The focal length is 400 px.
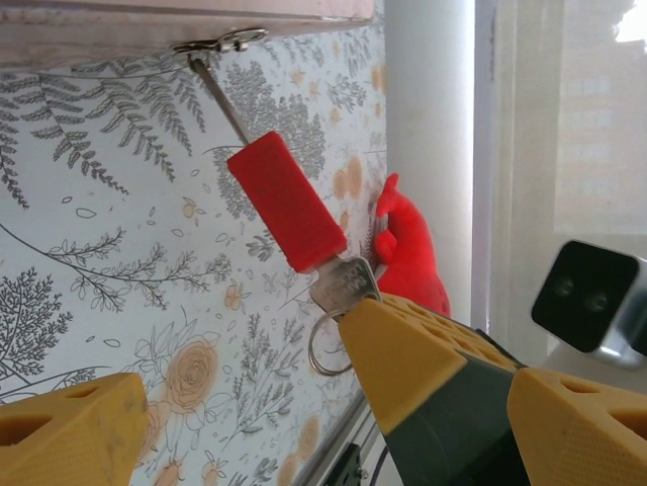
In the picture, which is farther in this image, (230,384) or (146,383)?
(230,384)

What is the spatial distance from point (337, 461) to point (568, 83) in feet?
1.833

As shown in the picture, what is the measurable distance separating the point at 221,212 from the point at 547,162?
0.507m

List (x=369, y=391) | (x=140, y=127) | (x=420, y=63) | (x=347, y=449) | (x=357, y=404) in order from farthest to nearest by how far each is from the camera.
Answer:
(x=420, y=63)
(x=357, y=404)
(x=347, y=449)
(x=140, y=127)
(x=369, y=391)

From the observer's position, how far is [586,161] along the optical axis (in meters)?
0.543

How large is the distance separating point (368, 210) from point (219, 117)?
0.901 ft

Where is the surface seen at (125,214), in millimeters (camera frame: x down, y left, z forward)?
(-13, 89, 183)

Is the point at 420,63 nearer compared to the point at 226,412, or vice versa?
the point at 226,412

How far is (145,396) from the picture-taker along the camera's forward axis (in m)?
0.095

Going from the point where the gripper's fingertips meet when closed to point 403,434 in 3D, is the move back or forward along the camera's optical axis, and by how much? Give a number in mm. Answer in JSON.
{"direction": "forward", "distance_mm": 32}

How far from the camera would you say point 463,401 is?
4.93 inches

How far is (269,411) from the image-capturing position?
0.983ft

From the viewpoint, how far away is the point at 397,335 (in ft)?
0.427

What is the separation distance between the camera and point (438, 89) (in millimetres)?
582

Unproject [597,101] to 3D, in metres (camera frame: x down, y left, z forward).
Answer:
(-0.188, -0.370, 0.523)

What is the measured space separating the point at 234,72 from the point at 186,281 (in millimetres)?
133

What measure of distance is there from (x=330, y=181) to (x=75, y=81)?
9.77 inches

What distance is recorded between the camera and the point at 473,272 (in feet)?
2.012

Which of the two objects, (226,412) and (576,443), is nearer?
(576,443)

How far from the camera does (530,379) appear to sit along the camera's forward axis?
3.33 inches

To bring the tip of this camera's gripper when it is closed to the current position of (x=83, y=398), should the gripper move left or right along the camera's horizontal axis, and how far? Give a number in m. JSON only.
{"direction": "left", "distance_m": 0.048}

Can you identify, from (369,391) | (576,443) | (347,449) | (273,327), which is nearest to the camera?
(576,443)

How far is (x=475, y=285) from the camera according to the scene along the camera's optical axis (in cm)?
61.6

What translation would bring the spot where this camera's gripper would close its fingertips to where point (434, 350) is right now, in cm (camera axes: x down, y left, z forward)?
(-0.1, -3.4, 3.1)

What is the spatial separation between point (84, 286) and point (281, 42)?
224 millimetres

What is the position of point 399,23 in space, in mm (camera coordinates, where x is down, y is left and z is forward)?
(-324, -119, 583)

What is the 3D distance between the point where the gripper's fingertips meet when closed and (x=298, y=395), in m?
0.266
